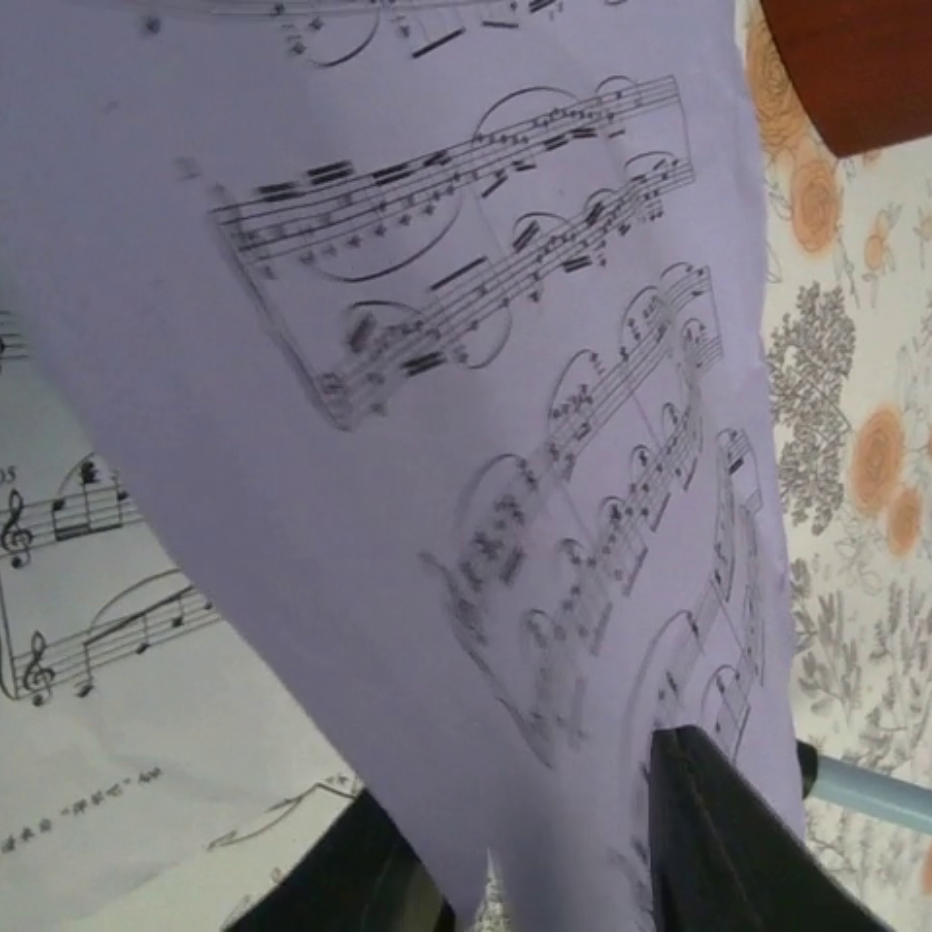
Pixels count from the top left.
Prompt: Measured only along the gripper's pointing direction, how far away from the fingertips is the paper at (373, 224)? Tell me briefly.
Response: Something like 9 centimetres.

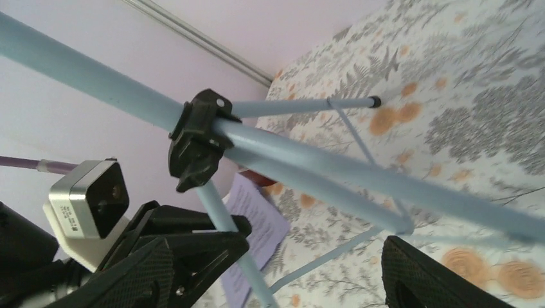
Prompt: Measured only along the gripper's pointing direction, how far away from the fingertips is the stand leg at (220, 216)? Tell me briefly.
Response: Something like 8 centimetres.

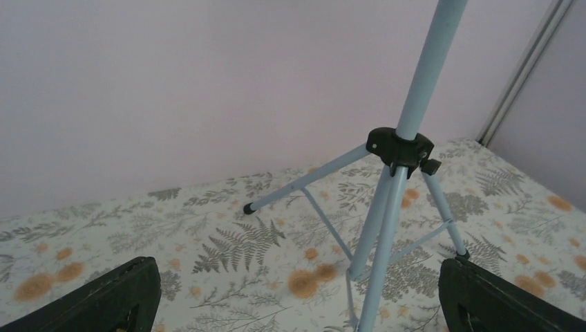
Prompt: Measured only along the gripper's pointing direction, how far away from the fingertips is the tripod feet at (249, 211)? Tell me briefly.
Response: Something like 37 centimetres.

